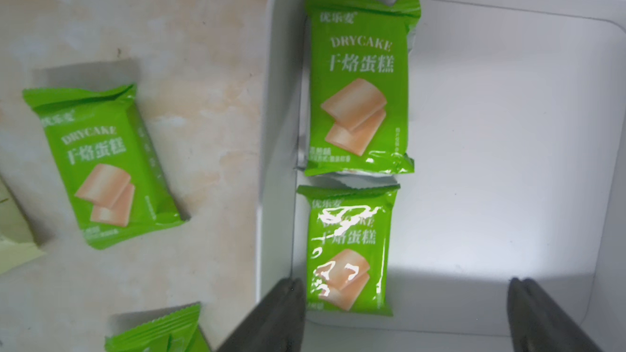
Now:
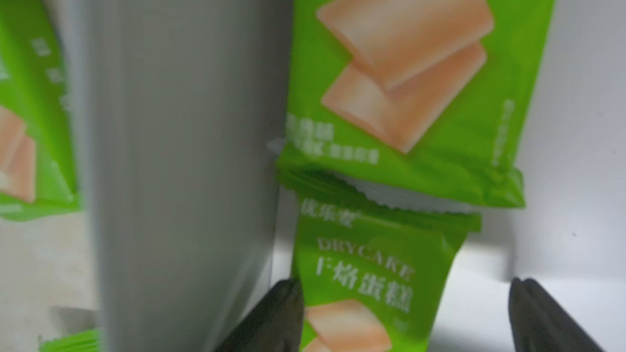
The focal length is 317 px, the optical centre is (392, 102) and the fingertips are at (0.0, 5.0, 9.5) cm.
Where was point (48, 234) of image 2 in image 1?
[117, 257]
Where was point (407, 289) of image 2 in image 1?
[372, 231]
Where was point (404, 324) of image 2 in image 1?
[373, 251]
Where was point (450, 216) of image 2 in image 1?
[387, 187]
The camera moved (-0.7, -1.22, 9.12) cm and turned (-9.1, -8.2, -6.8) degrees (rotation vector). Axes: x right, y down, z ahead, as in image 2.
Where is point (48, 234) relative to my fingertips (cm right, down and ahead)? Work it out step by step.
Same point in image 1: (117, 257)
Lens distortion: small
Without the rotation = (117, 257) rotated by (9.1, 8.2, 6.8) degrees = (188, 161)
Shift in x = 188 - 48 = 140 px
Pixels from centre = 188 - 392 = -204 px
Depth = (focal length * move right - pixels from centre * move ahead) / shift = (317 * (-0.7) - (-204) * 9.12) / 140 = (-221.9 - (-1860.48)) / 140 = 1638.58 / 140 = 11.7 cm
Right of the camera ≈ -12.8 cm
Down from the camera ≈ 4.6 cm
Offset = (right, down, depth) - fingertips = (-12.8, 4.6, 11.7) - (0.0, 5.0, 9.5) = (-12.8, -0.4, 2.2) cm
Would closing now pinch that exact spot? no
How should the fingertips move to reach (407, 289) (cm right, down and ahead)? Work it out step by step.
Same point in image 1: (372, 231)
Lens distortion: small
Without the rotation = (372, 231) rotated by (9.1, 8.2, 6.8) degrees = (406, 175)
Shift in y = 175 - 289 = -114 px
Pixels from centre = 175 - 102 = 73 px
Depth = (focal length * move down - pixels from centre * move ahead) / shift = (317 * (-1.22) - 73 * 9.12) / (-114) = (-386.74 - 665.76) / (-114) = -1052.5 / (-114) = 9.2 cm
Right of the camera ≈ 0.4 cm
Down from the camera ≈ 5.1 cm
Offset = (right, down, depth) - fingertips = (0.4, 5.1, 9.2) - (0.0, 5.0, 9.5) = (0.4, 0.1, -0.3) cm
Would closing now pinch that exact spot? yes
